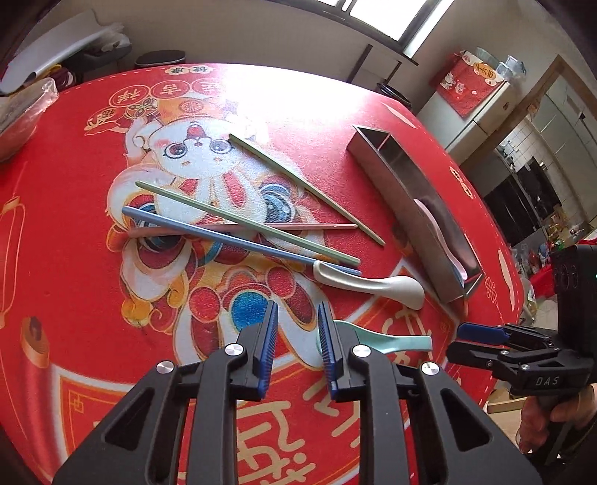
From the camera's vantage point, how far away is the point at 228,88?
31.2cm

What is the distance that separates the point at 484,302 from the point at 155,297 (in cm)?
46.3

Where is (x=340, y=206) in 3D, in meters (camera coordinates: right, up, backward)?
(0.051, 0.049, -0.259)

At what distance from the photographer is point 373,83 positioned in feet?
4.336

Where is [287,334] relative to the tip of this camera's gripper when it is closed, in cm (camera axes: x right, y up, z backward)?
(-0.7, -3.2, -3.9)

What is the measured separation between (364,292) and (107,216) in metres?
0.254

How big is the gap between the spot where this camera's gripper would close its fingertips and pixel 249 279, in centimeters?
6.3

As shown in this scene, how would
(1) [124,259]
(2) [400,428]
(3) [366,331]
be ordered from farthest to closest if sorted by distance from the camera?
(3) [366,331] → (1) [124,259] → (2) [400,428]

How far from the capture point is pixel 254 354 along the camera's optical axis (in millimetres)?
75

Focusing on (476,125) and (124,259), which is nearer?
(124,259)

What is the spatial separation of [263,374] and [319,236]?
6.68 inches

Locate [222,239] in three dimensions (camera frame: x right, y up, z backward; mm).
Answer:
(-59, 7, -177)

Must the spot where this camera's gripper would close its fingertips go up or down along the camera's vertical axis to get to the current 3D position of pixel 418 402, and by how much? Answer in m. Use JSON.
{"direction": "down", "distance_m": 0.017}

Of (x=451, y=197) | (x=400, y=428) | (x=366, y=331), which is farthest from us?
(x=451, y=197)

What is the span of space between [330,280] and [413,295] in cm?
9.9

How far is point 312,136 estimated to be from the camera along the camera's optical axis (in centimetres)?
31.2

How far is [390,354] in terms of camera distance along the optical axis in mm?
191

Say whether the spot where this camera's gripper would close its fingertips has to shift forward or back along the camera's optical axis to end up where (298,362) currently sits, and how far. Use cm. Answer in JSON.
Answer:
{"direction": "forward", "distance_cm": 3.1}

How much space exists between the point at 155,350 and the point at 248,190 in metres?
0.169

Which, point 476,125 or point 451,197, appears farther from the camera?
point 476,125

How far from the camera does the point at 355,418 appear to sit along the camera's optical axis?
0.494ft

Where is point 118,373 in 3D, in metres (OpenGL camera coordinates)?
(-0.126, -0.089, -0.107)

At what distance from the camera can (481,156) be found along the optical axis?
5.226 ft

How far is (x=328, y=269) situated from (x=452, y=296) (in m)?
0.171

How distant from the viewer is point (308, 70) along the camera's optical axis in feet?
3.568

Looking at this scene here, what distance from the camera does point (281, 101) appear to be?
34.1 cm

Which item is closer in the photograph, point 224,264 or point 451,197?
point 224,264
